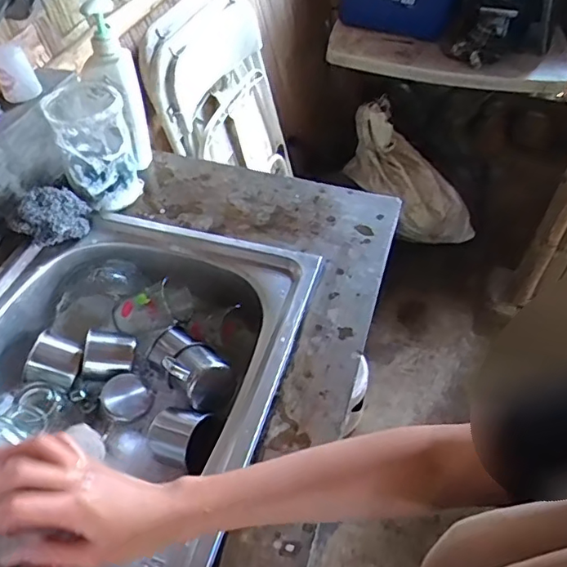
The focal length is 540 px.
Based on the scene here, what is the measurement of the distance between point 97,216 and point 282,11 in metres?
1.291

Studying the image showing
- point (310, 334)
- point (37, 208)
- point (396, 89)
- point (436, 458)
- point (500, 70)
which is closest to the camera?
point (436, 458)

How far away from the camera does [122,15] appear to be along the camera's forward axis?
102.6cm

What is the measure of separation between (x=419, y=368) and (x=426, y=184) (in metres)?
0.621

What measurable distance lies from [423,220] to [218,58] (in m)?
0.879

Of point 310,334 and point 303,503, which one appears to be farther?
point 310,334

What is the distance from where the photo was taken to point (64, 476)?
0.367 m

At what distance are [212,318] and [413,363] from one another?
107.2 centimetres

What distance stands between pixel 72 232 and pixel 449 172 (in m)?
1.766

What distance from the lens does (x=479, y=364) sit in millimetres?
1665

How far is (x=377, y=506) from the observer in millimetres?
402

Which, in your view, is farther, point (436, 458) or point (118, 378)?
point (118, 378)

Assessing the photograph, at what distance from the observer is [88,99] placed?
784 millimetres

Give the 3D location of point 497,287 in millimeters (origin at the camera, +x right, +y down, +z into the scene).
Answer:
(709, 12, 1794)

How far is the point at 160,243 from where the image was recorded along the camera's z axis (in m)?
0.753

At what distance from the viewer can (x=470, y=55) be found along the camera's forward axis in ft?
5.456

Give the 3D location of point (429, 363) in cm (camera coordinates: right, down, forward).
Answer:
(44.4, 24.5, 164.5)

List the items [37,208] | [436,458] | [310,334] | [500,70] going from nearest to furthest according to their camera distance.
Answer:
[436,458], [310,334], [37,208], [500,70]

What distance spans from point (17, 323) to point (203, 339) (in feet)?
0.788

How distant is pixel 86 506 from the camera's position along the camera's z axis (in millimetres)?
357

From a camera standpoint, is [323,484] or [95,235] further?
[95,235]

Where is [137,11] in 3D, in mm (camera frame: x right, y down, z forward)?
(-291, -541, 1077)

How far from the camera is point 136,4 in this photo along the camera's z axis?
1.075m
